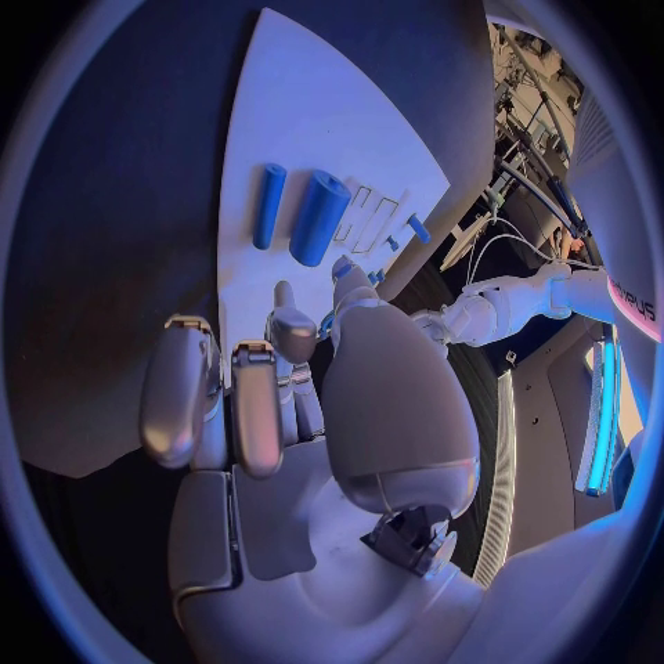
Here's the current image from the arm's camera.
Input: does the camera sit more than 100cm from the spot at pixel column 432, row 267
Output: yes
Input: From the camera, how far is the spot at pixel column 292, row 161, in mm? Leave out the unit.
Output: 103
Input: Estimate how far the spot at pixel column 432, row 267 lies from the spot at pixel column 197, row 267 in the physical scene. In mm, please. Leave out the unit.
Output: 2739
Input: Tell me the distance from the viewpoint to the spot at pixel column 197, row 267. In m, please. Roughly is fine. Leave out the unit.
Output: 0.12
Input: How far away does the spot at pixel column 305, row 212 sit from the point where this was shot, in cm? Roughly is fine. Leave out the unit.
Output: 13
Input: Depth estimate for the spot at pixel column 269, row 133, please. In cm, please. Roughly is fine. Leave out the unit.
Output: 8
